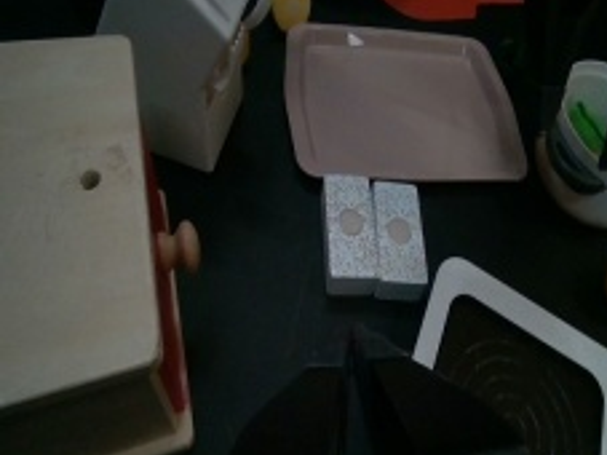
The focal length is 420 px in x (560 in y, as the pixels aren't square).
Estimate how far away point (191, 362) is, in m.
0.301
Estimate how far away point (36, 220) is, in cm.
19.3
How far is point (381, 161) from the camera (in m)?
0.413
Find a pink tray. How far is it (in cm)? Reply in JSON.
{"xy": [375, 103], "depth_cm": 44.6}
